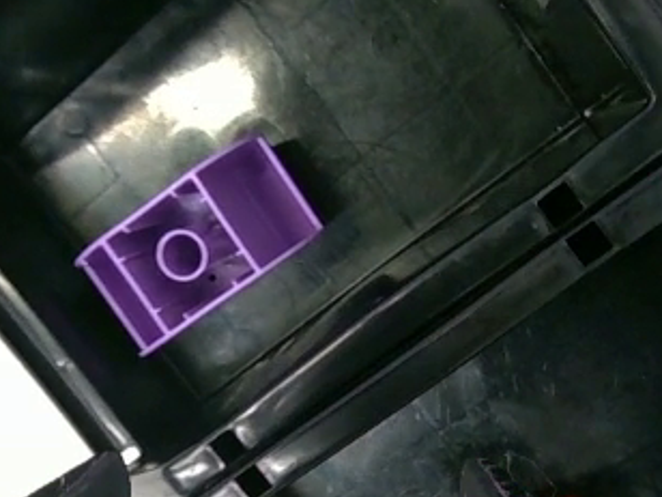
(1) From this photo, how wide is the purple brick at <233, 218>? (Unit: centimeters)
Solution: Approximately 3.2 cm
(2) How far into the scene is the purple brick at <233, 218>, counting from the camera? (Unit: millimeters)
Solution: Approximately 215 mm
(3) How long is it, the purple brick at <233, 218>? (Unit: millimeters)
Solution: Approximately 60 mm
